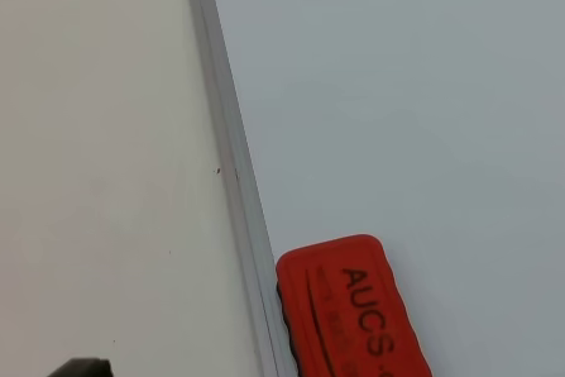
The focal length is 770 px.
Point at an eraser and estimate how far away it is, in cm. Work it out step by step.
Position in the image: (359, 347)
Opposite edges: (298, 364), (415, 333)
Size in pixels = sqrt((415 - 298)**2 + (364 - 333)**2) = 121 px
True size ~ 5.7 cm
Depth = focal length * true size / size in pixels = 770 * 5.7 / 121 = 36.3 cm
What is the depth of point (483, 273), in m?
0.397
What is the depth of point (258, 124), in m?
0.462
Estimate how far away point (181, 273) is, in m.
0.394
